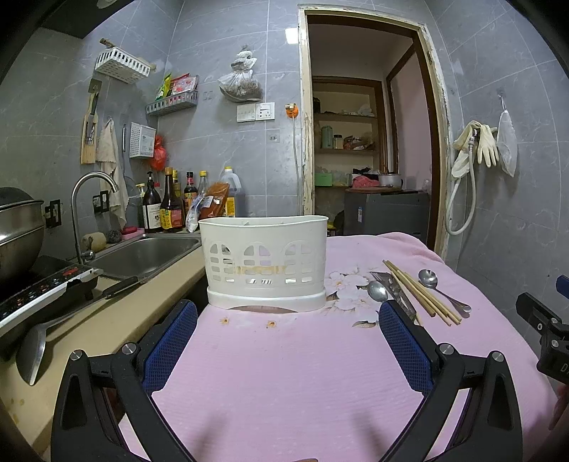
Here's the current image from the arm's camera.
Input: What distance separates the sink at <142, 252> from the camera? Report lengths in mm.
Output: around 719 millimetres
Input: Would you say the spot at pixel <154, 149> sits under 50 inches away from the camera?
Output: yep
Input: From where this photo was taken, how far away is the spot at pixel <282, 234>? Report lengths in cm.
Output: around 27.8 centimetres
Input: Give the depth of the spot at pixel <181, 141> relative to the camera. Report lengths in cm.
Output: around 91.1 centimetres
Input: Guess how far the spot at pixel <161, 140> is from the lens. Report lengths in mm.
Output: around 915 millimetres
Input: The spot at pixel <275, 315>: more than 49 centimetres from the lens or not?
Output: nope
